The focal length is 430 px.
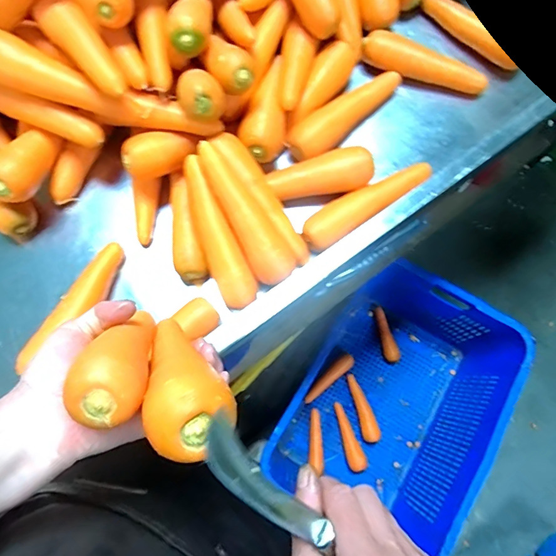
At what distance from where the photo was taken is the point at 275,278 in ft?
1.537

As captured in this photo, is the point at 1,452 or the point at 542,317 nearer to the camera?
the point at 1,452

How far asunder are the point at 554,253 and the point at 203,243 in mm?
1332

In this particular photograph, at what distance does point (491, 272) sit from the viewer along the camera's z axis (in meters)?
1.360

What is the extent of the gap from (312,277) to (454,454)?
0.807 metres

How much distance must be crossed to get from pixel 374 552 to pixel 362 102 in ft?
1.599

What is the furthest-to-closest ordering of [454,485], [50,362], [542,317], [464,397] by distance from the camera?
[542,317]
[464,397]
[454,485]
[50,362]

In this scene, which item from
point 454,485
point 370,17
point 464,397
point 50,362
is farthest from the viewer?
point 464,397

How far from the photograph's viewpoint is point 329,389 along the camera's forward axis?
1.218 m

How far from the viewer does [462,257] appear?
4.520 ft

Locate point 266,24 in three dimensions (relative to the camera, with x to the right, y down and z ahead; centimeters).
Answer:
(-1.4, -31.7, 53.1)

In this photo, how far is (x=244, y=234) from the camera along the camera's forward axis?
452mm

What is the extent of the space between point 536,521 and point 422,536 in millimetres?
443

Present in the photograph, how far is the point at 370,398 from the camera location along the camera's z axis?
3.987ft

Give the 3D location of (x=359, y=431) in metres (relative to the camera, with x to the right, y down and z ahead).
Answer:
(0.227, 0.429, 1.193)

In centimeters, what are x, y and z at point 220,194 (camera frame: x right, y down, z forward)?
(-6.0, -8.7, 44.4)

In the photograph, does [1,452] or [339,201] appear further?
[339,201]

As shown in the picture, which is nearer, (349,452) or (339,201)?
(339,201)

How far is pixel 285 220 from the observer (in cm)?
49.0

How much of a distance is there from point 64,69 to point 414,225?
0.664 meters

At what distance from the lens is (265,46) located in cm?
52.8

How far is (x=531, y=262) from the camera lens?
1365mm

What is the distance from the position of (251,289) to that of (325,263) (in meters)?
0.089
